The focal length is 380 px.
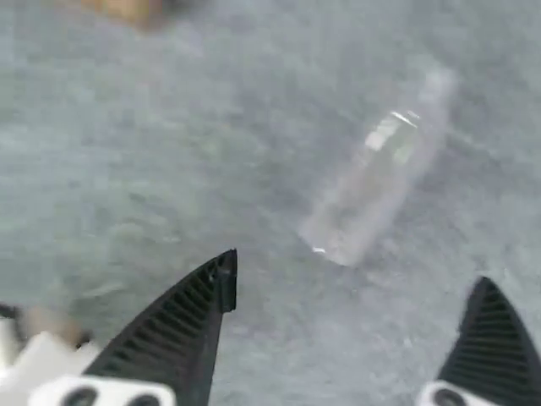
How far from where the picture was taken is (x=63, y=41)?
19.5 cm

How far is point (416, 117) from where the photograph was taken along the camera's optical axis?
0.22m

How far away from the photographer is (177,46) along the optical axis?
0.20m

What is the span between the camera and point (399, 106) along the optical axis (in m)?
0.22

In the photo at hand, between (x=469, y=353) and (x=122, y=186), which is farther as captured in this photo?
(x=122, y=186)

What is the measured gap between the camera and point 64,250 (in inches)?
8.90

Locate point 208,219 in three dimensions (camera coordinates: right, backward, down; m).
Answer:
(-0.042, -0.228, 0.010)

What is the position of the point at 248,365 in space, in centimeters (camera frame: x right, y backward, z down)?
(-2.0, -26.4, 11.2)

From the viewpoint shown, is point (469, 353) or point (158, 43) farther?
point (158, 43)

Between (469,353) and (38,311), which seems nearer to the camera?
(469,353)

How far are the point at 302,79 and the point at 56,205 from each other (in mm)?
156

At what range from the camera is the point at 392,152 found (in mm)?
228

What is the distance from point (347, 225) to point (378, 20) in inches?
4.61

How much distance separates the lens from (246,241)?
0.771 feet

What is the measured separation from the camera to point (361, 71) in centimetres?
21.2

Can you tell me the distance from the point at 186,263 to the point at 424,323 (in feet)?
0.55

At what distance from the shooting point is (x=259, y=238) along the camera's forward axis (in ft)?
0.77

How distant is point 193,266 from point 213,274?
0.12m

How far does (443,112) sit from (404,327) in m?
0.15

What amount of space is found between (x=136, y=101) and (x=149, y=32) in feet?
0.12

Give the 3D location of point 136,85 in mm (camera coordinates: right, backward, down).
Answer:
(-75, -204, -63)
